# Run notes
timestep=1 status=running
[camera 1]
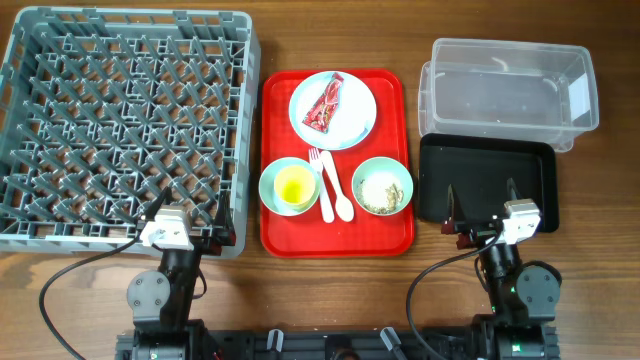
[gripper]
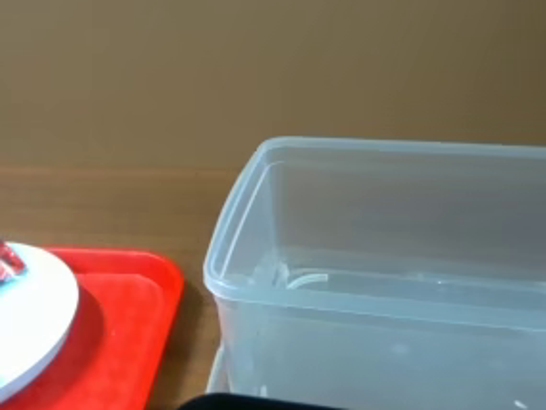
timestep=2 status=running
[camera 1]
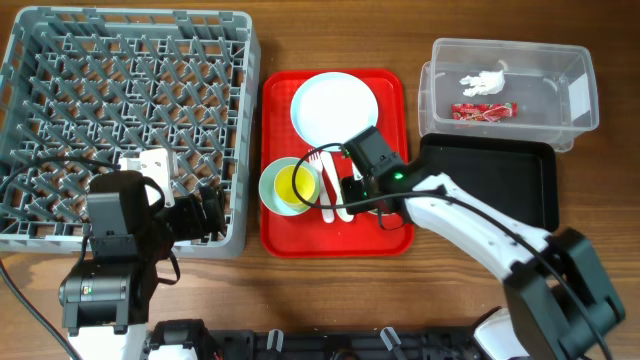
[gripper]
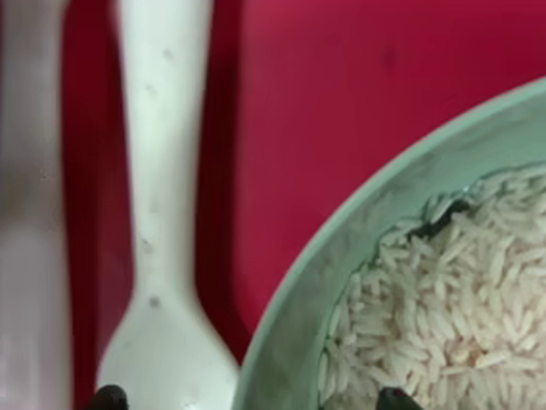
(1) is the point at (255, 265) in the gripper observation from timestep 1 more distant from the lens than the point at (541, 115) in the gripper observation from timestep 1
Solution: no
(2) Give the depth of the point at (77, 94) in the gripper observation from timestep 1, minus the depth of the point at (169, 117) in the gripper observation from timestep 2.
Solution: 19.5 in
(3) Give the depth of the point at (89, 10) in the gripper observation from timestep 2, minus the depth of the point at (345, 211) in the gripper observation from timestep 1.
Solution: -11.9 in
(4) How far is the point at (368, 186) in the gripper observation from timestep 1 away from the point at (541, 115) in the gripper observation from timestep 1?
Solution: ~10.3 in
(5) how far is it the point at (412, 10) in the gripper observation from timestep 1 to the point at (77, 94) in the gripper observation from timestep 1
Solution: ~13.1 in
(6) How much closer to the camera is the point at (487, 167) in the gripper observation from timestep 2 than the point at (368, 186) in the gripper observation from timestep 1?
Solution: 11.9 in
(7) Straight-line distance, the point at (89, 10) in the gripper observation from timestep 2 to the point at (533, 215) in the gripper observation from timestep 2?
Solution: ~3.8 in
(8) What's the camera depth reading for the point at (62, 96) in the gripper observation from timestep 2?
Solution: ~5.1 in
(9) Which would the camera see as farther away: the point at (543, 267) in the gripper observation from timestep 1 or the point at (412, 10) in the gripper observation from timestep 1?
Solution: the point at (412, 10) in the gripper observation from timestep 1
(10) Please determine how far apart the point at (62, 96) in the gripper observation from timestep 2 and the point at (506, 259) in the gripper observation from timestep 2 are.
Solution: ~3.7 in
